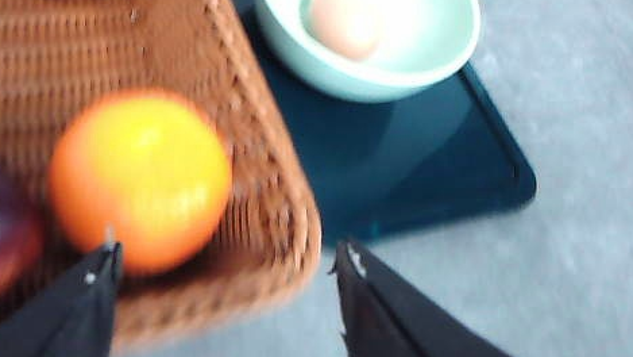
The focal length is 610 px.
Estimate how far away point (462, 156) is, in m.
0.382
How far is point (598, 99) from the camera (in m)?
0.449
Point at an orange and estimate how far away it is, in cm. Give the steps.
Location: (141, 172)
Endpoints: (60, 139), (220, 217)
Size in pixels = sqrt((220 - 60)**2 + (217 - 139)**2) = 178 px
True size ~ 7.3 cm
Depth = focal length * true size / size in pixels = 610 * 7.3 / 178 = 25.0 cm
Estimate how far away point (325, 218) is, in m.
0.332
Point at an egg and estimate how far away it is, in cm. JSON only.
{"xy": [344, 20], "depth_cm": 38.2}
